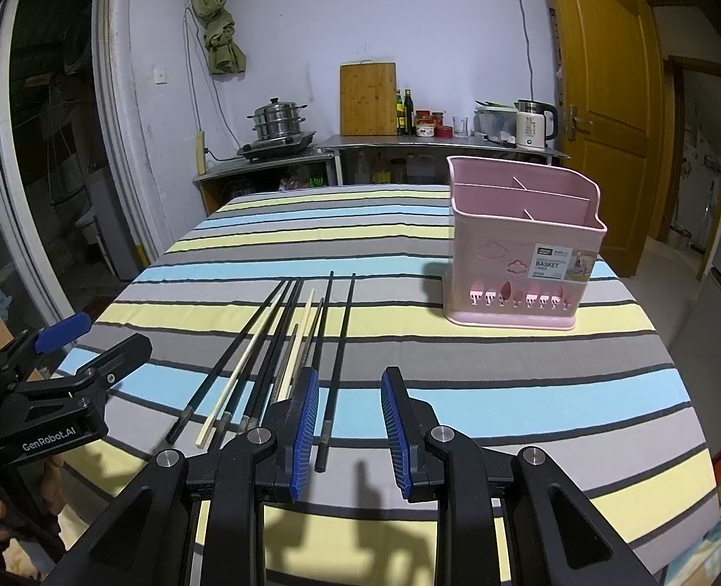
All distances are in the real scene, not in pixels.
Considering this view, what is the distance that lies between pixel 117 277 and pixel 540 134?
2906 millimetres

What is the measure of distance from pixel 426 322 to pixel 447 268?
0.102m

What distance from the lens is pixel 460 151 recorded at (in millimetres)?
1512

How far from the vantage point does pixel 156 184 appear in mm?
1098

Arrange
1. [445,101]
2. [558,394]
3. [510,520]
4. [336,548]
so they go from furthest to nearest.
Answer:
[445,101] > [558,394] > [336,548] > [510,520]

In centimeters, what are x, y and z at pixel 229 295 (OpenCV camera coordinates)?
(-16.3, 0.3, 35.8)

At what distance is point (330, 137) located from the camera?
1573 millimetres

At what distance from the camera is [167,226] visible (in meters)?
1.226

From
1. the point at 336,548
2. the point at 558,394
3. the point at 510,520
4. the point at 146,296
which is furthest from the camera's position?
the point at 146,296

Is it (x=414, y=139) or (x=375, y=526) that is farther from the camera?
(x=414, y=139)

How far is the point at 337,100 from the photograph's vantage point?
150.7 cm

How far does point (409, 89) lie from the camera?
1418 mm

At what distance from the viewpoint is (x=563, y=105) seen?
105.2 cm

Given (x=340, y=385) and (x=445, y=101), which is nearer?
(x=340, y=385)

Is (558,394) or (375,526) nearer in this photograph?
(375,526)

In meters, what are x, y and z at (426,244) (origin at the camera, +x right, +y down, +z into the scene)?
(0.095, -0.069, 0.424)

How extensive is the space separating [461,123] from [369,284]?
5.057 ft

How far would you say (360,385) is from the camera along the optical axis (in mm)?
234

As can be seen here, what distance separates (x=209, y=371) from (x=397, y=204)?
0.453 metres

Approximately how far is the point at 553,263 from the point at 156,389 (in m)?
0.384

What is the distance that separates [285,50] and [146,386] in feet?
6.177

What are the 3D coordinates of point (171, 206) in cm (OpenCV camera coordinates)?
(-89.9, -42.2, 121.9)

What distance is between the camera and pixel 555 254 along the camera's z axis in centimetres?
22.3
